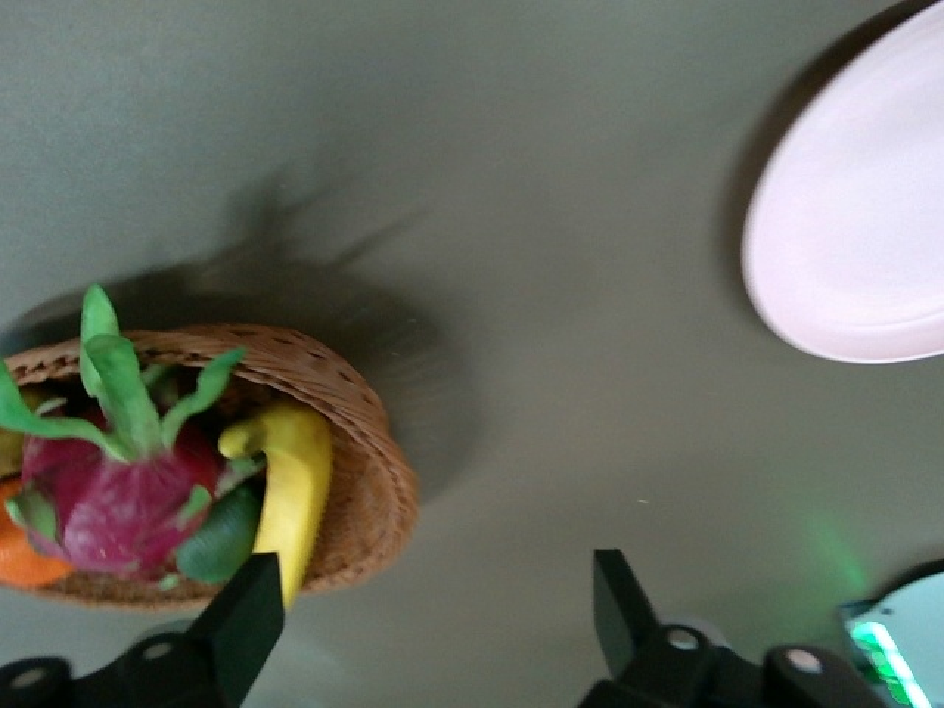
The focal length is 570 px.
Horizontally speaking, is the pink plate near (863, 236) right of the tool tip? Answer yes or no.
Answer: yes
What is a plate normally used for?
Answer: It is normally used for holding or serving food.
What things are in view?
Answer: A wicker basket of fruit including a dragon fruit, a banana, an orange fruit and a dark green fruit, a pale pink plate, a pale object with a glowing green light, and black gripper fingers are in view on a grey surface.
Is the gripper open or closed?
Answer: It is open.
